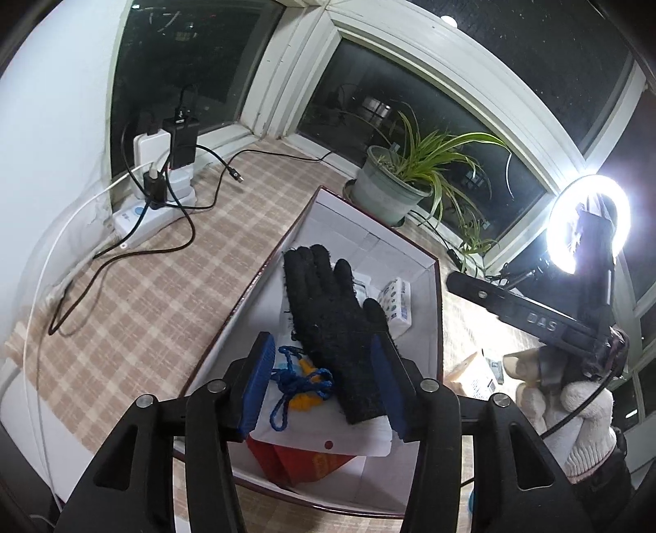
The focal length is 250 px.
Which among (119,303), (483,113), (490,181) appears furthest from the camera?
(490,181)

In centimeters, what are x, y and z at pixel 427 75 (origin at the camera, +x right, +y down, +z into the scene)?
(22.0, -41.6, 37.8)

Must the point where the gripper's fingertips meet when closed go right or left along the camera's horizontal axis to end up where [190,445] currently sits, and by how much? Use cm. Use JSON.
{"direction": "left", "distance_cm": 3.4}

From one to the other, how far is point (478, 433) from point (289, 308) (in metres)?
0.194

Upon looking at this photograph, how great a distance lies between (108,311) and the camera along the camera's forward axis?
190mm

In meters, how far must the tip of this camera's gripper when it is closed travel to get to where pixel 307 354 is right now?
0.081

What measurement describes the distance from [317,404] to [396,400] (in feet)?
0.410

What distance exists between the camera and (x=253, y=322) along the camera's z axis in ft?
0.869

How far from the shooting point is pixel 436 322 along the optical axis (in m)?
0.248

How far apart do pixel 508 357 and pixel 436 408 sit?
0.519 feet

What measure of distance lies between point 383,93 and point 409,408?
60.5 centimetres

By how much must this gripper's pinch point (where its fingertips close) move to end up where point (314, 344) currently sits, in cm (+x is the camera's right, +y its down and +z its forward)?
(-0.7, 2.5, 7.4)

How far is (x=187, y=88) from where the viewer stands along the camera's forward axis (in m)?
0.277

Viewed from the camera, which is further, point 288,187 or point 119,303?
point 288,187

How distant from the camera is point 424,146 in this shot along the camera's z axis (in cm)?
40.9

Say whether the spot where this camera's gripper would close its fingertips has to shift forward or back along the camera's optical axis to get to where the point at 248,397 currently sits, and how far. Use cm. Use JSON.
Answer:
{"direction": "back", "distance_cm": 5.9}

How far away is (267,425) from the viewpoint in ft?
0.519

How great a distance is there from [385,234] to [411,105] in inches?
14.73

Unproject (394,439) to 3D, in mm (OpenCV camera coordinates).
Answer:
(67, 158, 194)

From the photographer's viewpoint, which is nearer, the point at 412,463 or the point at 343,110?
the point at 412,463

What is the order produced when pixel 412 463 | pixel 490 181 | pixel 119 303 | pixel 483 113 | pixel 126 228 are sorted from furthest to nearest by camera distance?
1. pixel 490 181
2. pixel 483 113
3. pixel 126 228
4. pixel 119 303
5. pixel 412 463

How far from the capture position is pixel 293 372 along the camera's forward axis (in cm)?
18.7

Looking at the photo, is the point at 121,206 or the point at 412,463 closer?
the point at 412,463

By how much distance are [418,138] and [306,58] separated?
29.9cm

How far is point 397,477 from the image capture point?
158 mm

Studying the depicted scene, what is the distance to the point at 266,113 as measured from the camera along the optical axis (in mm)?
486

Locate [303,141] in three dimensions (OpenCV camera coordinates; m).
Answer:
(-0.050, -0.330, 0.577)
